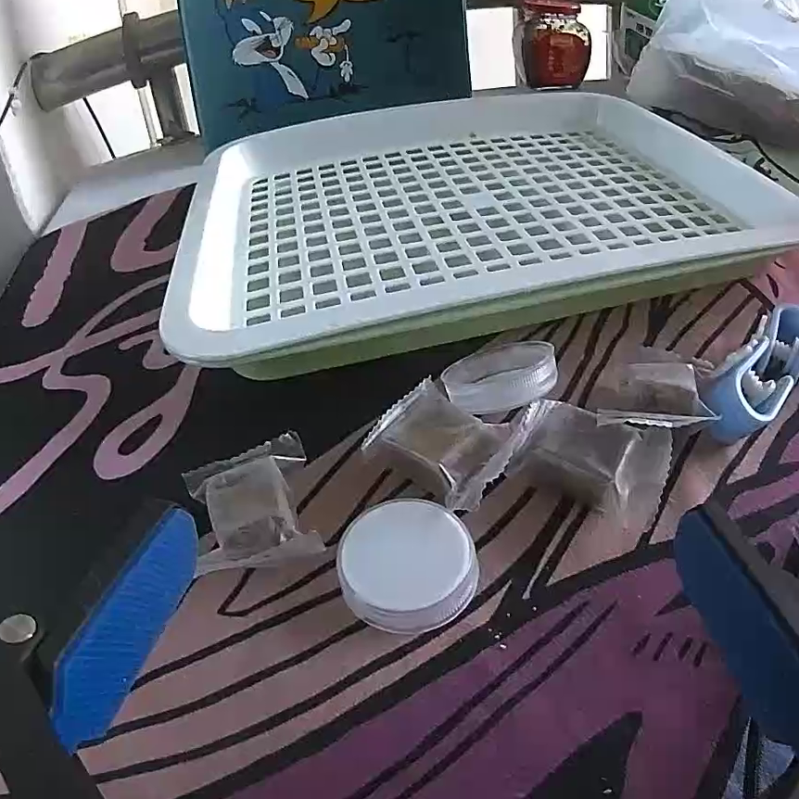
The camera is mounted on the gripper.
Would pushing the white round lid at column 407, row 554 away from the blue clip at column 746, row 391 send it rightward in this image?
no

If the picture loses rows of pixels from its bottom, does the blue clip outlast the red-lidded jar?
no

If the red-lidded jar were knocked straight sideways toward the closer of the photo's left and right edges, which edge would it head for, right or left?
right

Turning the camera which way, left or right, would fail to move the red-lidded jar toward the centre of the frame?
left

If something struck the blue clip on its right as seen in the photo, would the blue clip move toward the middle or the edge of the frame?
the middle

